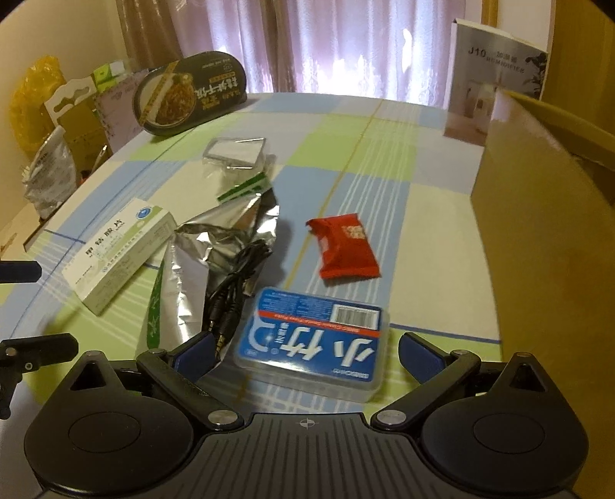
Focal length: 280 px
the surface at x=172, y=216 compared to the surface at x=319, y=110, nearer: The surface at x=172, y=216
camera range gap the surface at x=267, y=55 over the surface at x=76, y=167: 272mm
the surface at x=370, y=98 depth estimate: 470mm
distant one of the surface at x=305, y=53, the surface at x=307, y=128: The surface at x=305, y=53
